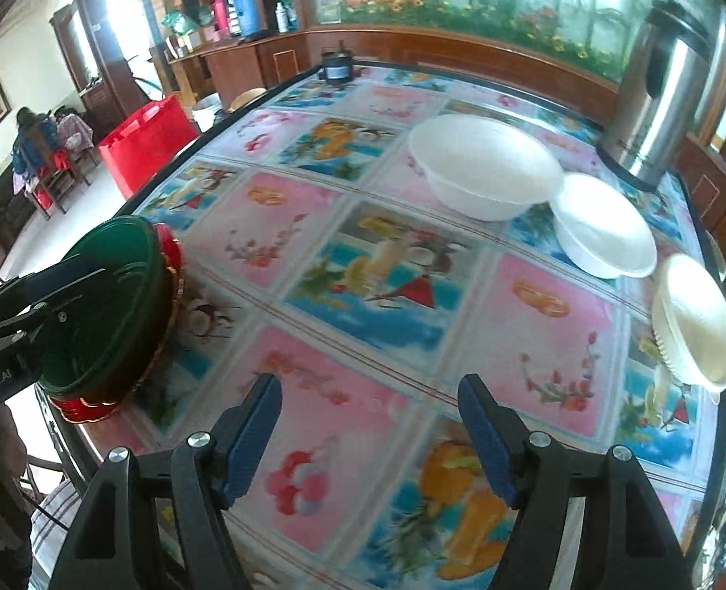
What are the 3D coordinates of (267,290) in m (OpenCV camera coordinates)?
(-0.081, -0.004, 0.252)

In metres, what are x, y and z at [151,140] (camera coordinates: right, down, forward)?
(-0.493, -0.357, 0.520)

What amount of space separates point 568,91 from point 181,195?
1.25 metres

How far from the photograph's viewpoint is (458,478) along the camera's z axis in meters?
0.17

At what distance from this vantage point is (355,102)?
0.43 metres

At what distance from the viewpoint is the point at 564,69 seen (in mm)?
698

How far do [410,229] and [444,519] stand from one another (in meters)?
0.23

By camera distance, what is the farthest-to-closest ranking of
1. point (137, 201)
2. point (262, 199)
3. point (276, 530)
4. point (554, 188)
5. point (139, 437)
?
point (137, 201) > point (262, 199) > point (554, 188) > point (139, 437) > point (276, 530)

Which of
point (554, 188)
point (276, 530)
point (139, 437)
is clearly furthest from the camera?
point (554, 188)

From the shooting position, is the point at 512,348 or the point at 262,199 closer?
the point at 512,348

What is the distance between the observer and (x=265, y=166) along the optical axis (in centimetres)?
34.7

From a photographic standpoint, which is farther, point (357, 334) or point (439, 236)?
point (439, 236)

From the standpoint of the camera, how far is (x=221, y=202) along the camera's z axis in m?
0.32

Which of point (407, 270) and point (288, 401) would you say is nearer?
point (288, 401)

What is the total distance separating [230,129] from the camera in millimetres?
424

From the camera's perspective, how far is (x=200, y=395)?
20.6 centimetres

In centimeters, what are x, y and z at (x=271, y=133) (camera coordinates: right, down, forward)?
(-13.4, -23.6, 39.3)

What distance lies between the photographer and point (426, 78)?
0.47 meters

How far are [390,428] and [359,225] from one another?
179 millimetres

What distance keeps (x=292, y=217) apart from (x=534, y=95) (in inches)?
20.18

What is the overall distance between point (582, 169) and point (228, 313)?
46.2cm

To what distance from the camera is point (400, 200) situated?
0.29 m

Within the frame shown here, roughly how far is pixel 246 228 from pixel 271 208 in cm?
3.5
